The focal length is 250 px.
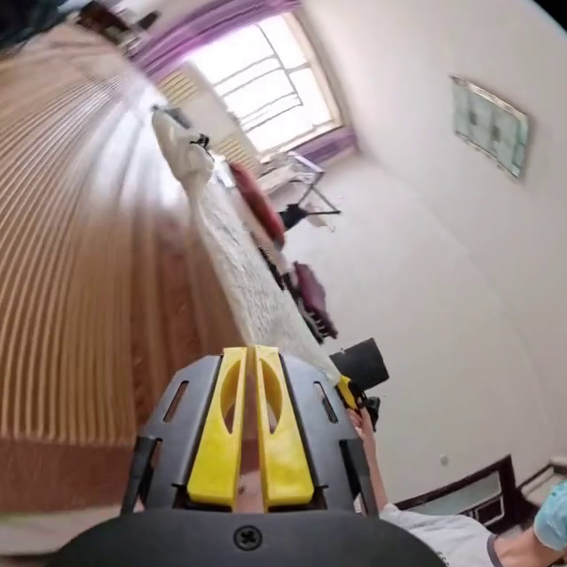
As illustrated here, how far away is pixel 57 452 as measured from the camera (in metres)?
0.100

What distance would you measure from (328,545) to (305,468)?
26 millimetres

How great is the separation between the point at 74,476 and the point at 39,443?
0.124 ft

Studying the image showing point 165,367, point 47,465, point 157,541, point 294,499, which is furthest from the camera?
point 165,367

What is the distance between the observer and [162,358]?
0.275 m

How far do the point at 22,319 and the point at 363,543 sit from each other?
0.256 metres

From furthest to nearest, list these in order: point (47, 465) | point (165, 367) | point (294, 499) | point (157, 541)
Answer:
point (165, 367)
point (47, 465)
point (294, 499)
point (157, 541)

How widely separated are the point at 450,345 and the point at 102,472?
345.3cm

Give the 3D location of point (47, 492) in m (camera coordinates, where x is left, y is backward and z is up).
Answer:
(0.157, -0.073, -0.129)

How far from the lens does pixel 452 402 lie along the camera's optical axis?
2.392 metres

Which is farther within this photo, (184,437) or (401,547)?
(184,437)

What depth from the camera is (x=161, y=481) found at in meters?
0.048

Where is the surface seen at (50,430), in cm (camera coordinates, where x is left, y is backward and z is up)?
(17.0, -10.6, -9.7)

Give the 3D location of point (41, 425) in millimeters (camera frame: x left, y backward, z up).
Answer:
(174, -102, -91)

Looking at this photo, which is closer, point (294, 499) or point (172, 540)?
point (172, 540)

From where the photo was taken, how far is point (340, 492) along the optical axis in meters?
0.052

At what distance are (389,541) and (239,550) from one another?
0.036 meters

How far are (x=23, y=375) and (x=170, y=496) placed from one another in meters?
0.177

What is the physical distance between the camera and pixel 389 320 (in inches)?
124.55

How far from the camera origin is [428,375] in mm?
2660

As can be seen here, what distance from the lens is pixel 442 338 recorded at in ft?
9.143

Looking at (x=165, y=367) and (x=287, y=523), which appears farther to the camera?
(x=165, y=367)

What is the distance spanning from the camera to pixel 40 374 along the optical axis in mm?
125
